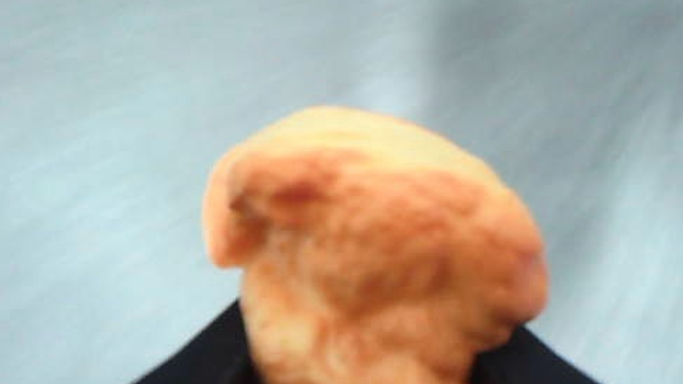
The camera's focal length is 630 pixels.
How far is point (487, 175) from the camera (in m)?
0.093
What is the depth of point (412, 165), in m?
0.086
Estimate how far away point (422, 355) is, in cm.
7.9
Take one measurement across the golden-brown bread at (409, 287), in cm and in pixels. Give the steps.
True size ≈ 4.2 cm
Opposite edges: (242, 287), (546, 287)
Size in pixels = 546 - 242 = 304 px
